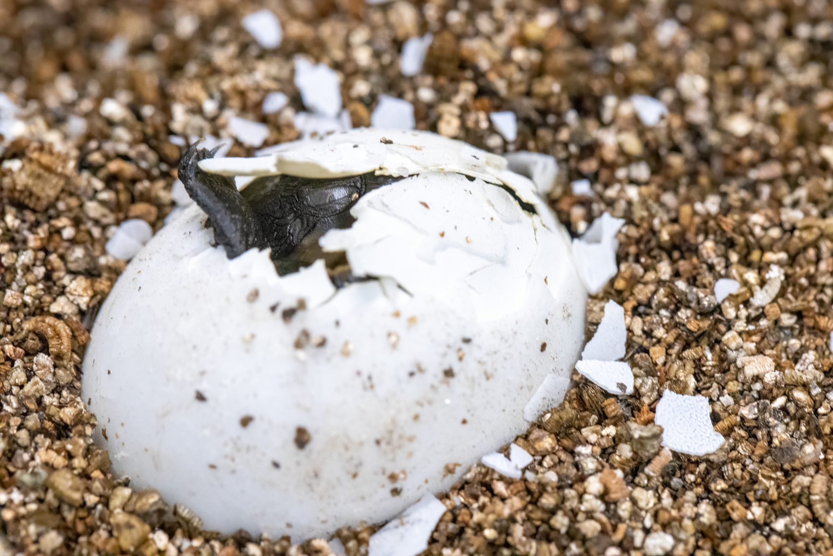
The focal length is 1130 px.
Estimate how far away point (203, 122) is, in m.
0.137
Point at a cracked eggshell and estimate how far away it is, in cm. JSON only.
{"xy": [336, 357], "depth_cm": 9.9}
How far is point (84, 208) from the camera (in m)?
0.127
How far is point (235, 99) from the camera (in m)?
0.140
